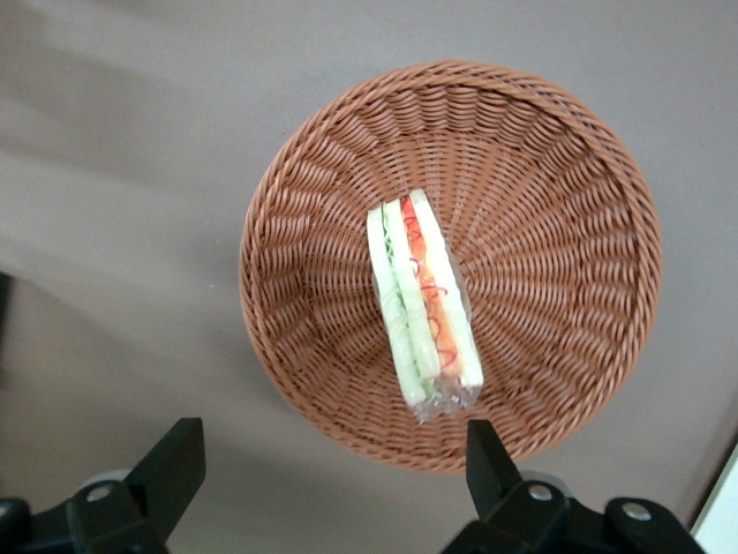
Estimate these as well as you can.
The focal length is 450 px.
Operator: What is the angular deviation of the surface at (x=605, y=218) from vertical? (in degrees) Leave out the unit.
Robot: 31
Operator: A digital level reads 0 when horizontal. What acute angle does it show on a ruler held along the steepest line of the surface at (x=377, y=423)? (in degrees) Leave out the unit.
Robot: 56
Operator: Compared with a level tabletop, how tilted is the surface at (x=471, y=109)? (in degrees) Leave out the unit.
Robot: 59
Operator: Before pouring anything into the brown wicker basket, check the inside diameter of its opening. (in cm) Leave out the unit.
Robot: 27.5
